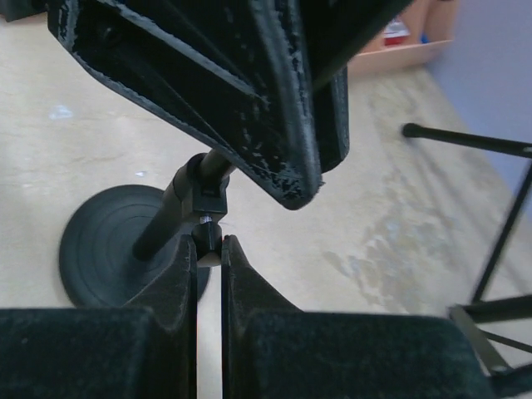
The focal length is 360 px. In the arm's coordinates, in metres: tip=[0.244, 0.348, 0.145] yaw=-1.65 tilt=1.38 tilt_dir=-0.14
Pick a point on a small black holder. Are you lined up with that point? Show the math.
Small black holder: at (524, 378)
Where the gripper would land if it went straight down: (210, 242)
Gap right in the image ≈ 0.179 m
Gap up in the image ≈ -0.050 m
Image right, in the arm's axes = (cos(yaw), sin(yaw)) = (cos(-1.65), sin(-1.65)) = (-0.079, -0.997)
Image up, in the arm's axes = (-sin(yaw), cos(yaw)) = (0.997, -0.079)
Move = gap right × image right + gap up × image up = 0.179 × (-0.079, -0.997) + (-0.050) × (0.997, -0.079) = (-0.064, -0.175) m
Goal = tip + move = (0.244, 0.348) + (-0.064, -0.175) = (0.180, 0.173) m
Distance to move = √((-0.064)² + (-0.175)²) = 0.186 m
Lined up (within 0.02 m)? 0.186 ≥ 0.02, so no
